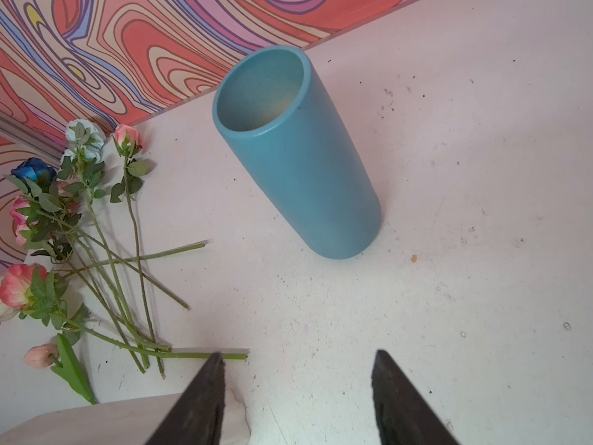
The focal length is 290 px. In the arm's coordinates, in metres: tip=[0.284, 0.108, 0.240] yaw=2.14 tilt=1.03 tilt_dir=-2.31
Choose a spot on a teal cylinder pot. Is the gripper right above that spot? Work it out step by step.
Teal cylinder pot: pixel (294, 174)
Spot straight below the gripper: (388, 374)
Error right in the image ≈ -0.025 m
Error up in the image ≈ 0.112 m
Image right, in the arm's axes = (cos(yaw), sin(yaw)) = (cos(2.14), sin(2.14)) = (-0.539, 0.842)
Image up, in the arm's axes = (-sin(yaw), cos(yaw)) = (-0.842, -0.539)
Move = error right × image right + error up × image up = -0.025 × (-0.539, 0.842) + 0.112 × (-0.842, -0.539) = (-0.081, -0.081) m
Target = tip + move = (0.284, 0.108) + (-0.081, -0.081) = (0.203, 0.027) m
Length of the move = √((-0.081)² + (-0.081)²) = 0.115 m
Lined up (within 0.02 m)? 0.115 ≥ 0.02, so no
